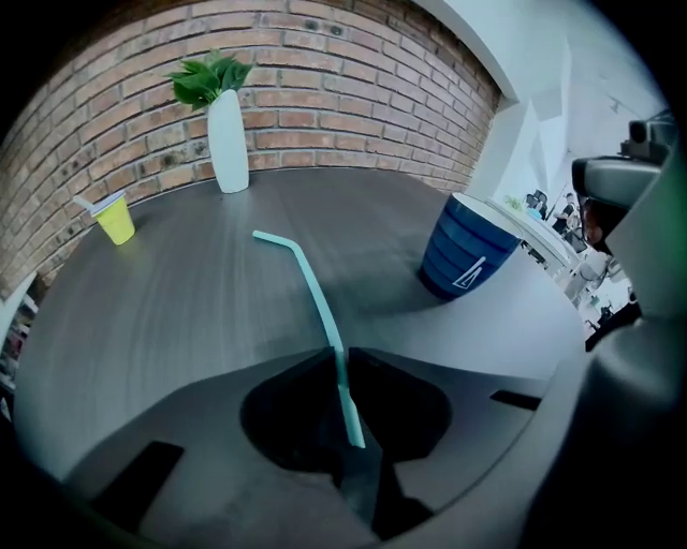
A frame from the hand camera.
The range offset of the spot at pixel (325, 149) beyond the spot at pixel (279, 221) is 22.0 cm.
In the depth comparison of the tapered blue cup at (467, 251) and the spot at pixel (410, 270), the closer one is the tapered blue cup at (467, 251).
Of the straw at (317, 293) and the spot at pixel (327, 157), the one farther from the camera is the spot at pixel (327, 157).
